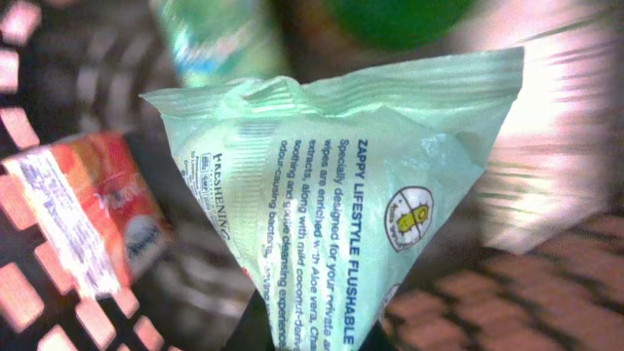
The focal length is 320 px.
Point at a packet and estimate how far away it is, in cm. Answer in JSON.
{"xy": [104, 227], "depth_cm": 14.6}
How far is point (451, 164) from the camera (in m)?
0.088
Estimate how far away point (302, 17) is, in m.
0.174
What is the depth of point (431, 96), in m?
0.097
